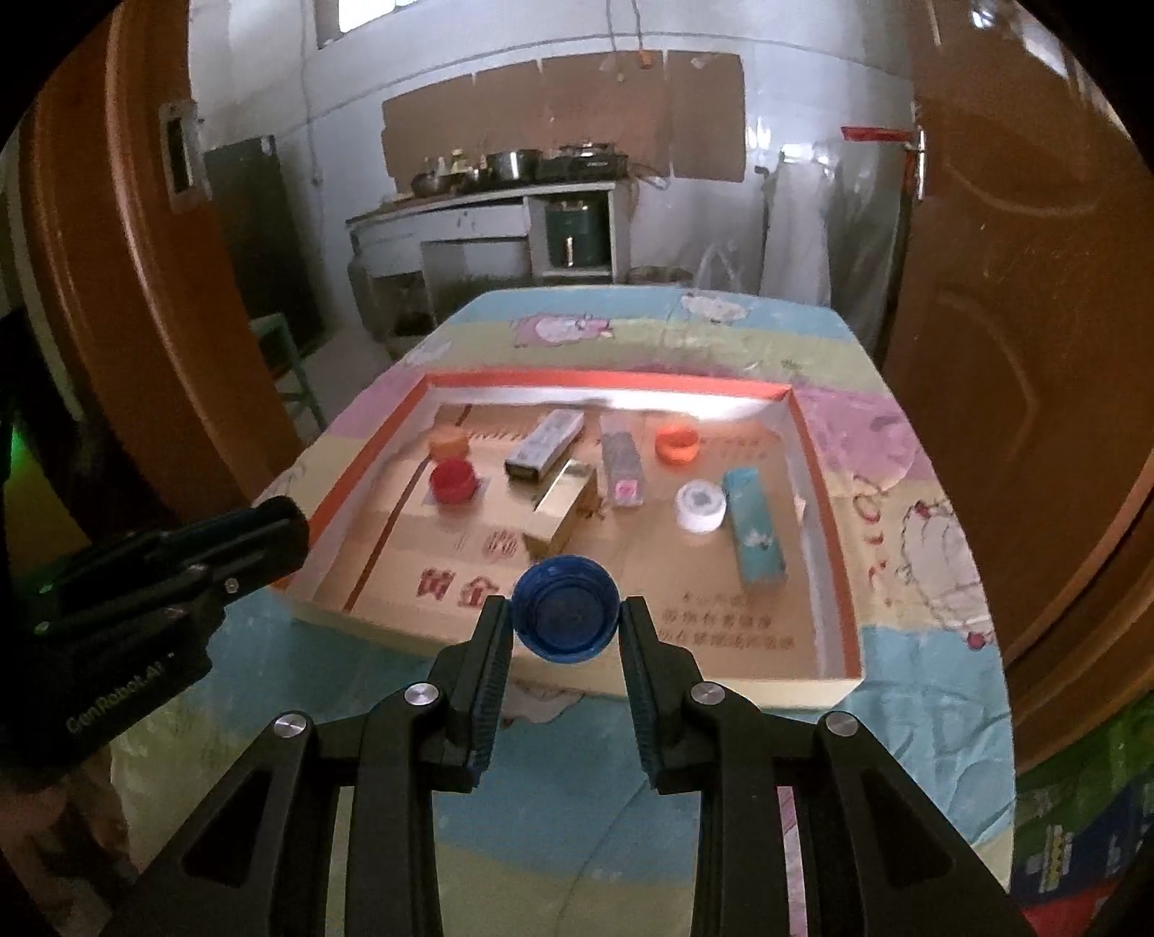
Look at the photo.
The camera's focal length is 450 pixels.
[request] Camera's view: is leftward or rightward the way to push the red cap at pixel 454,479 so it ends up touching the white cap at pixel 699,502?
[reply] Rightward
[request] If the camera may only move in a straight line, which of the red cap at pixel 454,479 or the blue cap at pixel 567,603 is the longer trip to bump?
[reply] The red cap
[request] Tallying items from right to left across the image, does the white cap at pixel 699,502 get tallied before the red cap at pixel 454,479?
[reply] Yes
